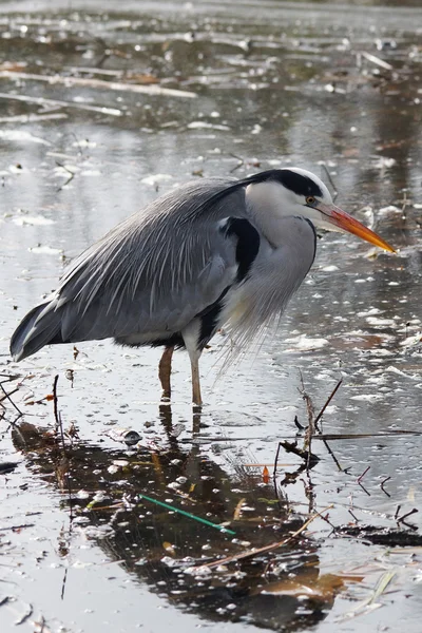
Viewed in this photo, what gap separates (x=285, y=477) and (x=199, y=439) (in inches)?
34.9

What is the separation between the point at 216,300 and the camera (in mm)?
10430

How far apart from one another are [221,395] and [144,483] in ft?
6.46

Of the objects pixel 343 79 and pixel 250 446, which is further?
pixel 343 79

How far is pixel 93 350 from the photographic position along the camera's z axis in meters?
11.6

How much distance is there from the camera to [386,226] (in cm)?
1530

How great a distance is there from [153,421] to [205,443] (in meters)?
0.53

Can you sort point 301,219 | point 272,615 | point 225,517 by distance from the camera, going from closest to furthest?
point 272,615 → point 225,517 → point 301,219

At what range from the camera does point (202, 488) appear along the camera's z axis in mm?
8484

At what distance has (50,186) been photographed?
17.5 m

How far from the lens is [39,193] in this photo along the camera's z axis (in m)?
17.1

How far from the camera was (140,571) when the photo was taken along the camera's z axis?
7172 millimetres

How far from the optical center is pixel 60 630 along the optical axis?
254 inches

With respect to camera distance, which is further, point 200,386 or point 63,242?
point 63,242

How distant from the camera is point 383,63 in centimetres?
2681

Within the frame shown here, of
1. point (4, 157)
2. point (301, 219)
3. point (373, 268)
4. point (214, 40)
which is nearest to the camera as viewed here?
point (301, 219)

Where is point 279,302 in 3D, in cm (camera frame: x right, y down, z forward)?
(32, -7, 1080)

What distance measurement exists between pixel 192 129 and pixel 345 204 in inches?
201

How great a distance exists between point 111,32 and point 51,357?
71.5 ft

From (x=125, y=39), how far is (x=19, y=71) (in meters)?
4.95

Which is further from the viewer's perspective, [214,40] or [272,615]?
[214,40]

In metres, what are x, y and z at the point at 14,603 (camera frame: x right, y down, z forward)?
(-0.57, 0.83, 6.70)

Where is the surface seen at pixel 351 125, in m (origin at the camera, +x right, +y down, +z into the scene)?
(1.32, -1.79, 21.62)
